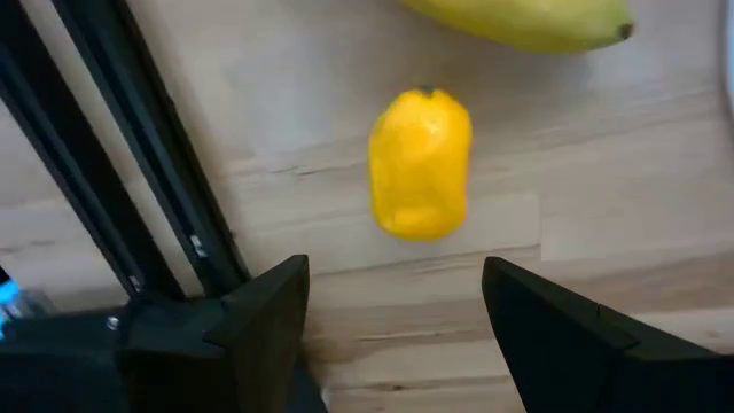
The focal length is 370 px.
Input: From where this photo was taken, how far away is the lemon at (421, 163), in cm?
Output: 14.4 centimetres.
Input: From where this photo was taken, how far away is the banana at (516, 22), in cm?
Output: 13.1 centimetres.
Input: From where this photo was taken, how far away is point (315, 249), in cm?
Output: 22.0 centimetres.
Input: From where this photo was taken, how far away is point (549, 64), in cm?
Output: 16.0 centimetres.
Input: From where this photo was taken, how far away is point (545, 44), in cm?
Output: 13.6 centimetres.
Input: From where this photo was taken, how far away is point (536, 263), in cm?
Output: 20.5 centimetres.
